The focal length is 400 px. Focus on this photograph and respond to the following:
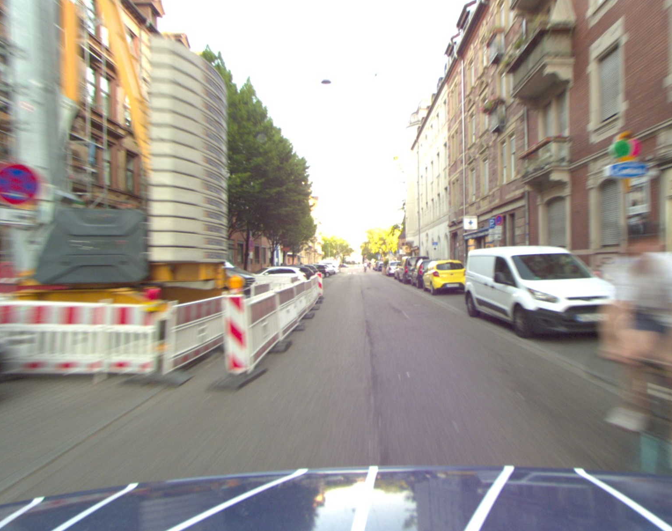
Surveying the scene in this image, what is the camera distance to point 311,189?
35.0 metres

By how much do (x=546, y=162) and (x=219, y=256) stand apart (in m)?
10.9

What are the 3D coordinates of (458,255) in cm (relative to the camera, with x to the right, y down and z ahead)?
(870, -70, 2719)

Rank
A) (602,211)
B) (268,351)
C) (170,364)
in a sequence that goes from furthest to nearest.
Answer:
(602,211), (268,351), (170,364)

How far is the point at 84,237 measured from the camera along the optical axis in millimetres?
7859

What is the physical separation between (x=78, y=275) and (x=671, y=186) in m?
12.4

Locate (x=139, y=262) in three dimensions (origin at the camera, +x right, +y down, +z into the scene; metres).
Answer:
(-3.65, -0.06, 7.98)

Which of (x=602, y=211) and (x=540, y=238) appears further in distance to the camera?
(x=540, y=238)

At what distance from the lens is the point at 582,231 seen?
1194cm

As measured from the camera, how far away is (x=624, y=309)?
239 centimetres

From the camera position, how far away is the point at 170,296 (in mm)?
9827

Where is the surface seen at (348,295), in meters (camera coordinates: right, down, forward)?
(0.79, 1.55, 20.58)

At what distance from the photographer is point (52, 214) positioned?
329 inches

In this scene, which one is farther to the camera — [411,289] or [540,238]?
[411,289]

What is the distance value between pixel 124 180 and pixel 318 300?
14123 millimetres

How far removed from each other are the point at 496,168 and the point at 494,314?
13.5m

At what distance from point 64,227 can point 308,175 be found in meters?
21.7

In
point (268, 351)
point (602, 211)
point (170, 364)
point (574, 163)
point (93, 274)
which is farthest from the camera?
point (574, 163)

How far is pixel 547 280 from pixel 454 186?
21434 mm

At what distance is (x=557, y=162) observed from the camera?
44.8 ft

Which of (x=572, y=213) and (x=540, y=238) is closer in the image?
(x=572, y=213)

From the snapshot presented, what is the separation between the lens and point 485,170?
2228 centimetres

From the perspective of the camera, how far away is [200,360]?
685 centimetres
